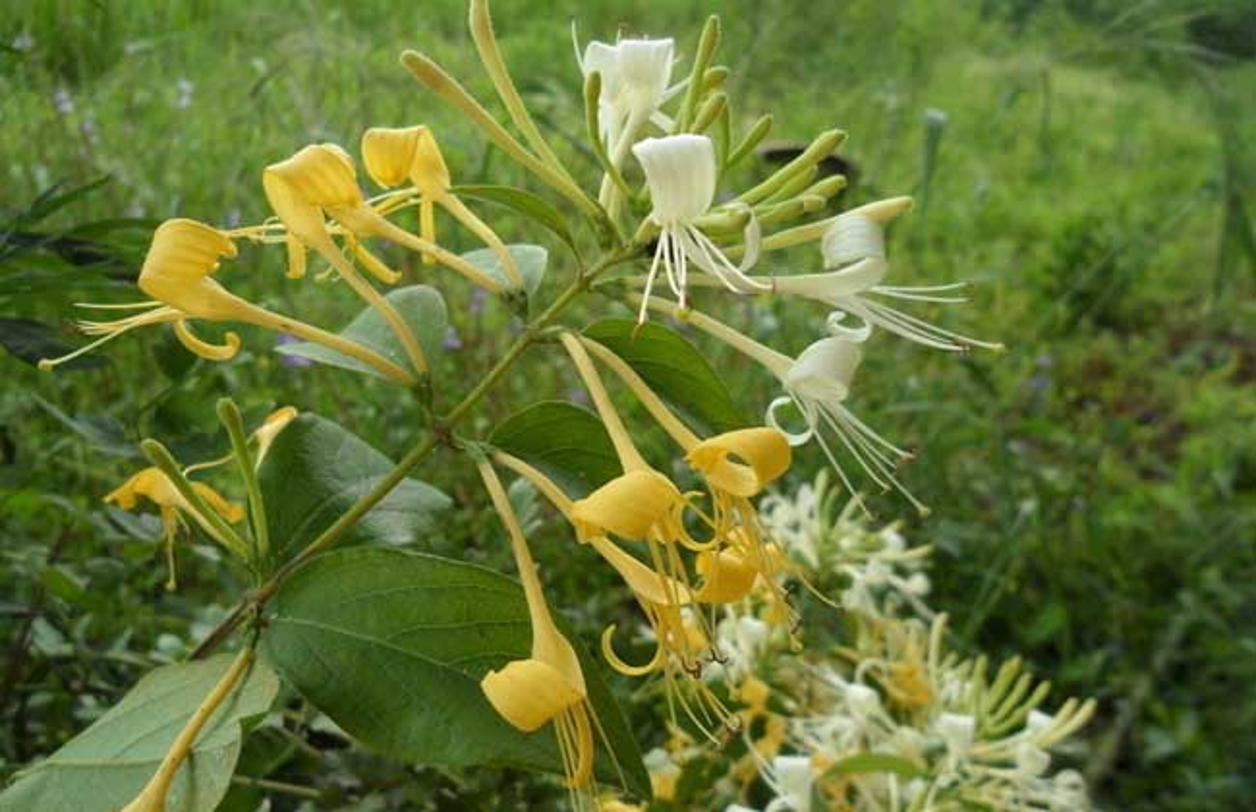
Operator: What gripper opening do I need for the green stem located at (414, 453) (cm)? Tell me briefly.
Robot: Looks like 0.2 centimeters.
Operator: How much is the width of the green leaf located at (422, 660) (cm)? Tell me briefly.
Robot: 2.6 centimeters wide.
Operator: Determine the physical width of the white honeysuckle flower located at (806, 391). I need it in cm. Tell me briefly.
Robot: Approximately 1.8 centimeters.
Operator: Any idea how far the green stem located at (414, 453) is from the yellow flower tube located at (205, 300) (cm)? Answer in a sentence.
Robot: I'd say 3.5 centimeters.
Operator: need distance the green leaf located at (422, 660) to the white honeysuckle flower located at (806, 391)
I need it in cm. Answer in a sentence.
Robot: It comes to 6.1 centimeters.
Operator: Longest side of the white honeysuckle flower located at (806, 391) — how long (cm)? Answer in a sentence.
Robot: I'd guess 4.9 centimeters.
